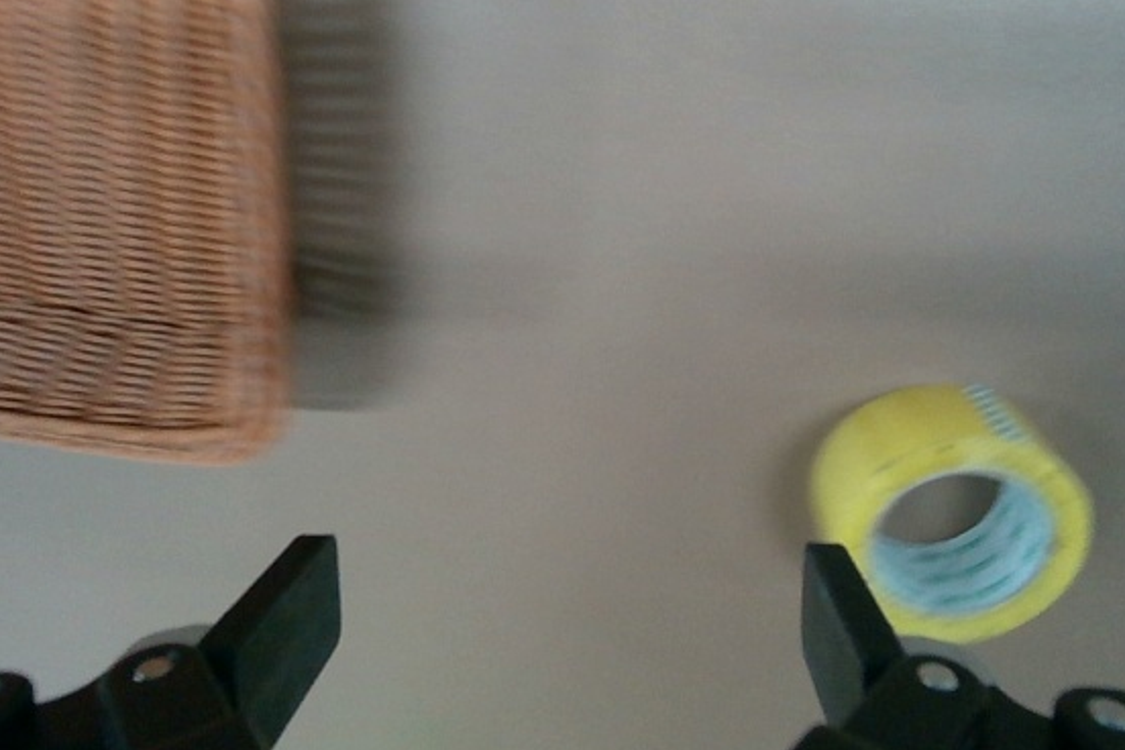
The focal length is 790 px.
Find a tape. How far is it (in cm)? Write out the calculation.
Position in the image: (952, 506)
Edge pixels: (866, 406), (1036, 614)
Apparent size = √((1036 - 866)² + (614 - 406)²) = 269 px
True size ≈ 12.4 cm
Depth = focal length × true size / apparent size = 790 × 12.4 / 269 = 36.4 cm
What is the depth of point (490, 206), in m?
0.349
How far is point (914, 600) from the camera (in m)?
0.369
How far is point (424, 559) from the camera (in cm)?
42.1
